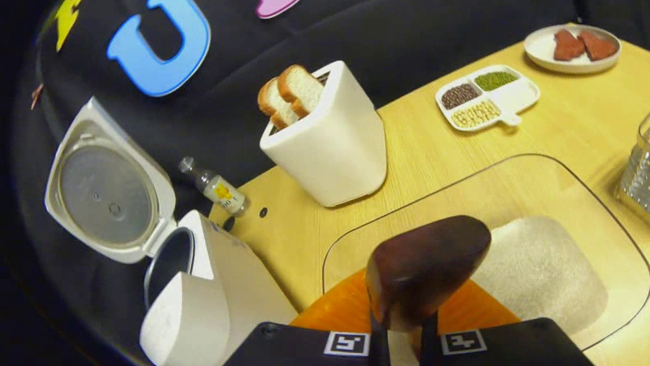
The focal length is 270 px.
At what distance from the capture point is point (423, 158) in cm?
35.7

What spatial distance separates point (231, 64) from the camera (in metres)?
0.530

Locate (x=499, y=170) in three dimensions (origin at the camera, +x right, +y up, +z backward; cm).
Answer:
(20.3, 1.2, -25.7)

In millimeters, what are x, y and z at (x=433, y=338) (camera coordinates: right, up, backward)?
(30, -62, -68)

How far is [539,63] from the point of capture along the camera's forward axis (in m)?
0.280

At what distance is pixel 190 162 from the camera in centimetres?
52.3

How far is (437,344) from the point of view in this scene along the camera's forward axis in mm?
64

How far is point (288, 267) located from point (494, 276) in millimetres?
303

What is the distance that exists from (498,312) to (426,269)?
0.054 m

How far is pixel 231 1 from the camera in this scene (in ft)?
1.381

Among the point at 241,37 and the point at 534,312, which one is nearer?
the point at 534,312

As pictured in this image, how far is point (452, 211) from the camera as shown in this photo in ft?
0.894

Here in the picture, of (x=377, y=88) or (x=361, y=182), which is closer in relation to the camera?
(x=361, y=182)

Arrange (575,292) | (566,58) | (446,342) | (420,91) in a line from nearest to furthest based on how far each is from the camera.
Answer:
(446,342)
(575,292)
(566,58)
(420,91)

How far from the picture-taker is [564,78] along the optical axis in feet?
0.796

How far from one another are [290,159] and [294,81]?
120 millimetres

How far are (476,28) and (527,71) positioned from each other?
263 millimetres

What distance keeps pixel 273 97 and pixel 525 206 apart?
13.33 inches

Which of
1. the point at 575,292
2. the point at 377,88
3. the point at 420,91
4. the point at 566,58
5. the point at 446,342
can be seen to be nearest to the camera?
the point at 446,342

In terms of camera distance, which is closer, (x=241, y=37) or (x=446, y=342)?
(x=446, y=342)

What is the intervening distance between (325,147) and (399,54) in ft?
1.261

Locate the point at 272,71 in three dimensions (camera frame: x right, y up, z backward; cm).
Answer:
(-13.6, 28.0, -55.0)

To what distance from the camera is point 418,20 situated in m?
0.456
